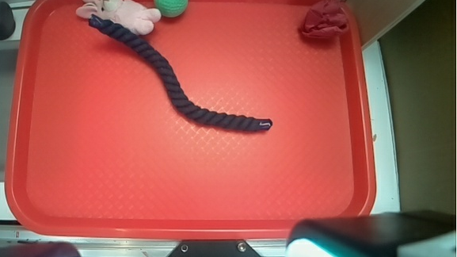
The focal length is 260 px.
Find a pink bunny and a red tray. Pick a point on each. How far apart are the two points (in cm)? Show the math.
Pink bunny: pixel (120, 13), depth ≈ 28.7 cm
Red tray: pixel (188, 189), depth ≈ 29.6 cm
Difference across the image ≈ 21.2 cm
Depth difference = 29.6 − 28.7 = 0.9 cm
Straight-line distance = √(difference across the image² + depth difference²) = √(21.2² + 0.9²) = 21.2 cm
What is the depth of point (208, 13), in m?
0.316
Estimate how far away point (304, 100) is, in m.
0.310
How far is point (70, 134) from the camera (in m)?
0.301
